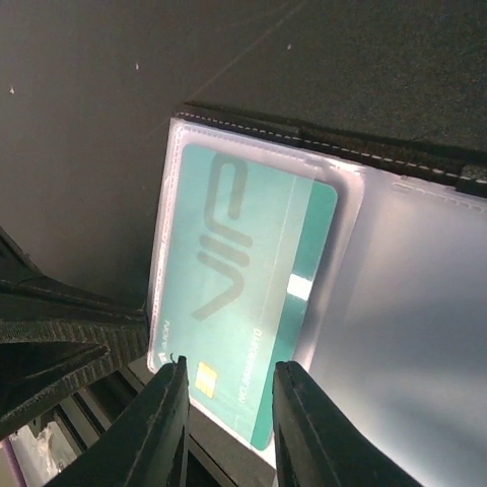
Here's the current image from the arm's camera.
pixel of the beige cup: no beige cup in view
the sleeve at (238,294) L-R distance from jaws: right by 0.1 inches
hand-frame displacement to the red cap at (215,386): no red cap in this image
